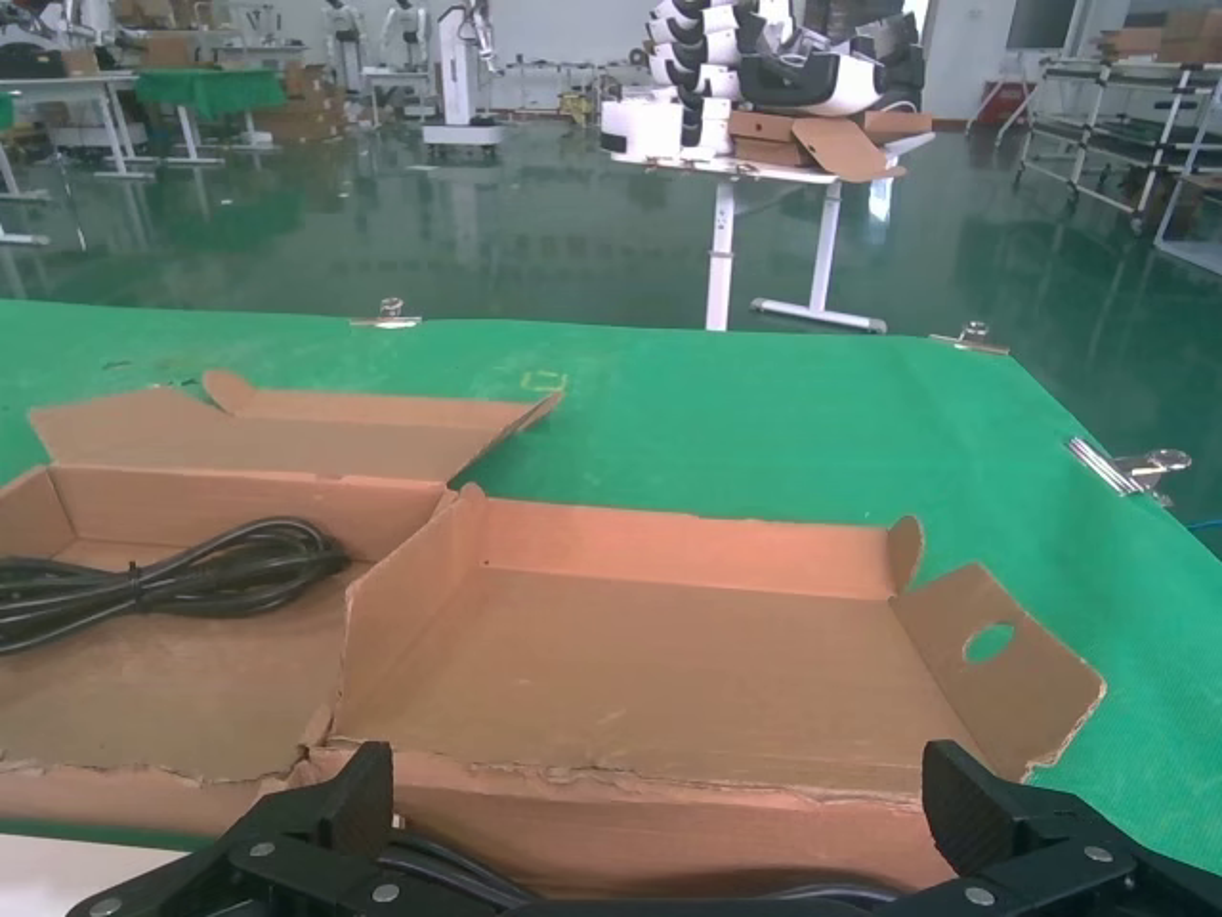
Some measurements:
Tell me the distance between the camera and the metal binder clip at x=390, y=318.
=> 31.0 in
